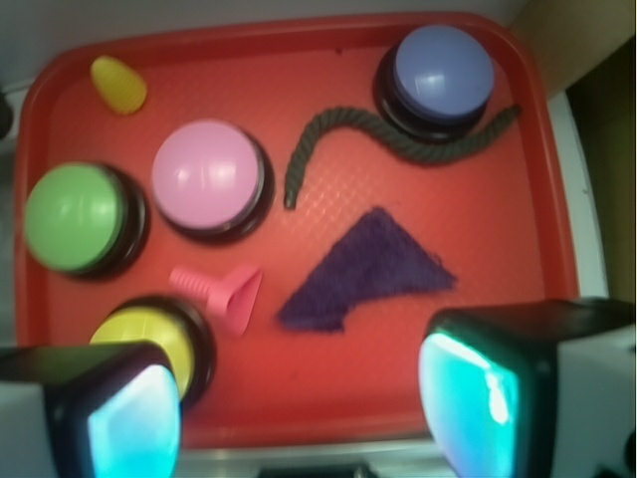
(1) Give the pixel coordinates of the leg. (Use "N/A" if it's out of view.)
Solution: N/A
(2) Is there a pink plastic bolt in view?
Solution: yes
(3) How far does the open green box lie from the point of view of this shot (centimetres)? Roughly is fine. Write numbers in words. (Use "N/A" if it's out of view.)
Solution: N/A
